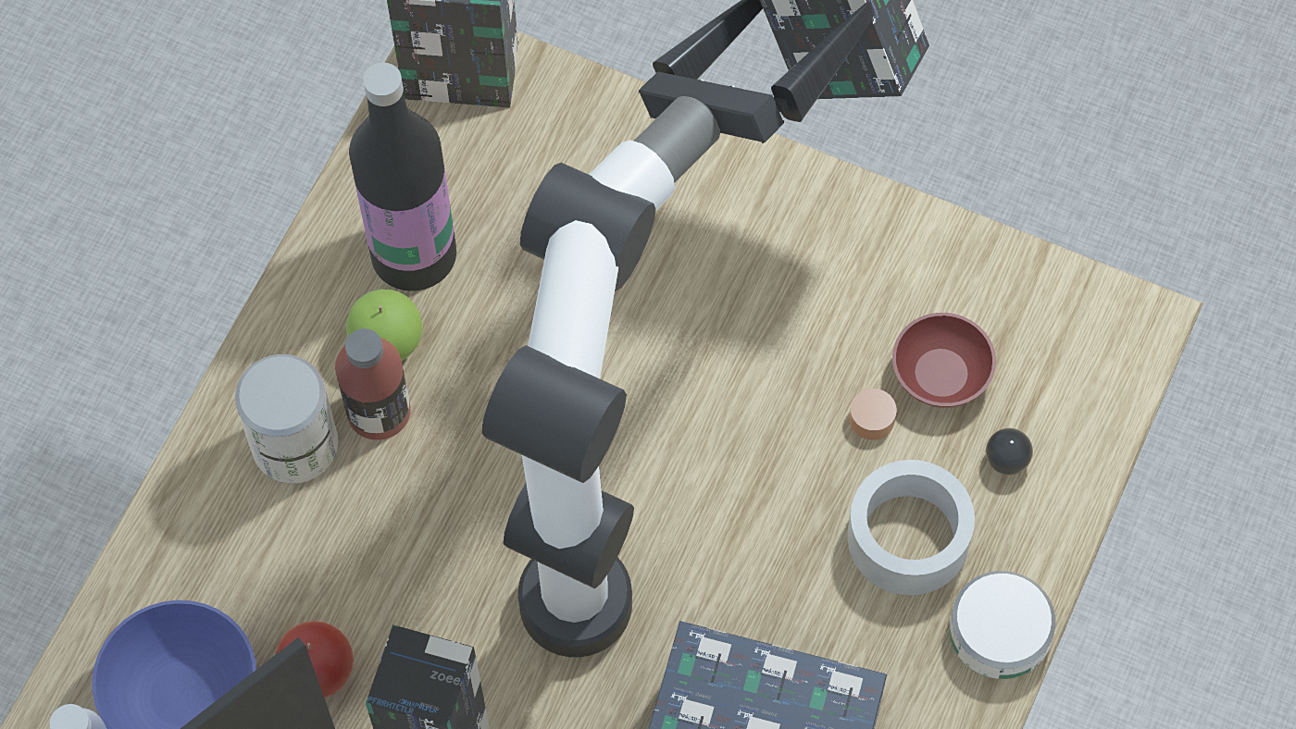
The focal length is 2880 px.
Give me the depth of the cylinder @ (872, 413). [m] No need to be exact. Tell me briefly.
Roughly 2.4m from the viewpoint.

What's the z-distance of the bowl @ (168, 665) from the camera in m? No need to be exact. Tell me briefly.
Its depth is about 2.4m.

dist the bowl @ (168, 665) to the cylinder @ (872, 413) in m? No need to be exact. Tell me briefly.
It's about 0.6m.

I want to know how far the bottle @ (372, 385) is from the camera. [m] No need to be exact. Tell me briefly.
2.4m from the camera.

How much distance separates the camera from the can @ (287, 418) in m? No need to be exact. Tell me briefly.
I'd estimate 2.4m.

